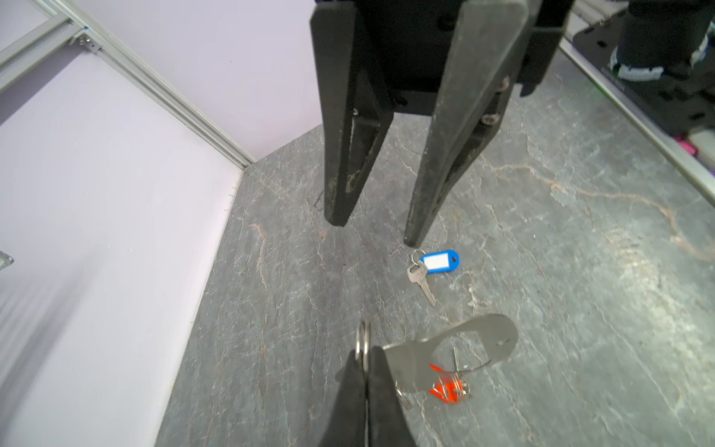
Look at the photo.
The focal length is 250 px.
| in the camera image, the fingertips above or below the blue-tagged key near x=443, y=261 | below |
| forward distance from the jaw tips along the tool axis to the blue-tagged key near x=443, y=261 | 173 millimetres |
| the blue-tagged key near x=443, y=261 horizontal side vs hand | right |
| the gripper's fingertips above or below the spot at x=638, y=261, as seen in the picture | below |
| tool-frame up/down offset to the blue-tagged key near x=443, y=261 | down by 79 millimetres |
